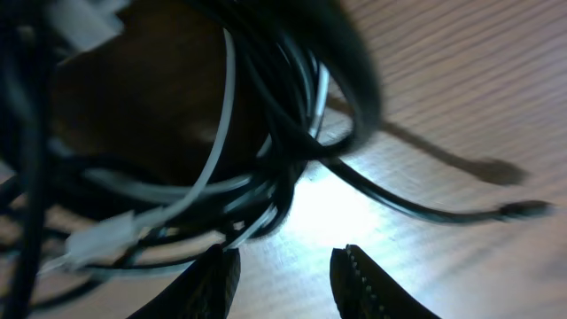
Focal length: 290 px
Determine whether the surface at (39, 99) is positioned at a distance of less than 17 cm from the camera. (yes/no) yes
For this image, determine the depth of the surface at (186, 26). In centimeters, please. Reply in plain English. The surface at (186, 26) is at a depth of 9.1 cm.
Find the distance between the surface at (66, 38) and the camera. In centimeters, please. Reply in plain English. From where the picture was taken, the surface at (66, 38) is about 7.8 cm away.
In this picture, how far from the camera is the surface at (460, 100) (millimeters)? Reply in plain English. The surface at (460, 100) lies at roughly 114 mm from the camera.
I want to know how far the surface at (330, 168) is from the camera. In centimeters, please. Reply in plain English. The surface at (330, 168) has a depth from the camera of 11.9 cm.
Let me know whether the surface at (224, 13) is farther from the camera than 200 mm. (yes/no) no
